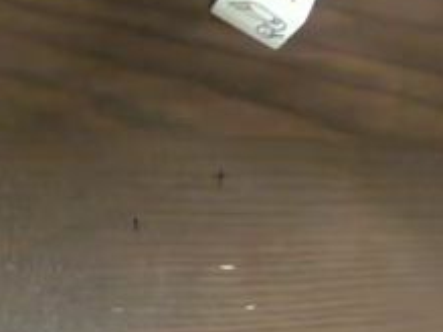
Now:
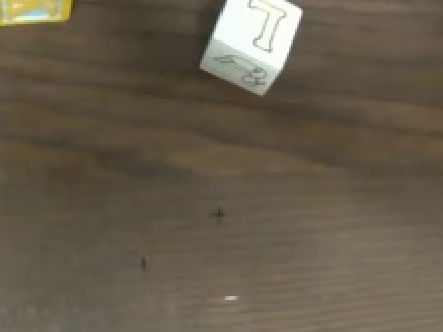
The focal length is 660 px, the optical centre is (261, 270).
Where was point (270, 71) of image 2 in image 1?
[289, 24]
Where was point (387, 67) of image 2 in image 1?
[409, 31]
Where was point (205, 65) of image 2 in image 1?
[217, 10]
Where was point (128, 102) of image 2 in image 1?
[129, 43]
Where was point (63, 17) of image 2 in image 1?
out of view
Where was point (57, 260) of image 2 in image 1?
[41, 213]
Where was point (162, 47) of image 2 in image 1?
out of view
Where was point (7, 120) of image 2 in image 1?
out of view
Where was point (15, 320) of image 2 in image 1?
out of view
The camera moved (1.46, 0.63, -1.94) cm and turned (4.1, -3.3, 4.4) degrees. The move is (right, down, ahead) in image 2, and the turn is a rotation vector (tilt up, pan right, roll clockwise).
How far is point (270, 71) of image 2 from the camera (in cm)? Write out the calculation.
Match in image 1: (289, 24)
Lens distortion: small
With the camera's turn undone = (289, 24) rotated by (-4.1, 3.3, -4.4) degrees = (309, 73)
Shift in x = 309 - 270 = 39 px
Pixels from centre = 309 - 261 = 48 px
Depth = (focal length × move right - pixels from centre × move ahead) / shift = (660 × 1.46 - 48 × (-1.94)) / 39 = (963.6 - (-93.12)) / 39 = 1056.72 / 39 = 27.1 cm
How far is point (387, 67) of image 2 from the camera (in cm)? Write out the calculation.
Match in image 1: (409, 31)
Lens distortion: small
With the camera's turn undone = (409, 31) rotated by (-4.1, 3.3, -4.4) degrees = (429, 68)
Shift in x = 429 - 387 = 42 px
Pixels from centre = 429 - 261 = 168 px
Depth = (focal length × move right - pixels from centre × move ahead) / shift = (660 × 1.46 - 168 × (-1.94)) / 42 = (963.6 - (-325.92)) / 42 = 1289.52 / 42 = 30.7 cm
